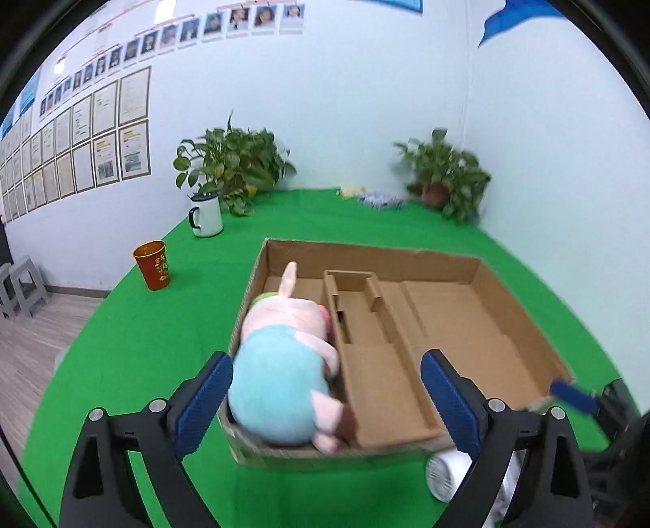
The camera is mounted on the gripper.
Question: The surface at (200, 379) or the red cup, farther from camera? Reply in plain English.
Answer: the red cup

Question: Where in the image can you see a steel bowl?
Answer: I don't see any steel bowl in this image.

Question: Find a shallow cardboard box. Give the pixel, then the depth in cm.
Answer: (467, 308), 44.1 cm

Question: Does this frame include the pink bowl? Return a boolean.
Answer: false

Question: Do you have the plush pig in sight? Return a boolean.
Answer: true

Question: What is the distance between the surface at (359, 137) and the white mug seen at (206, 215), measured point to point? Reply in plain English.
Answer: approx 83.1 cm

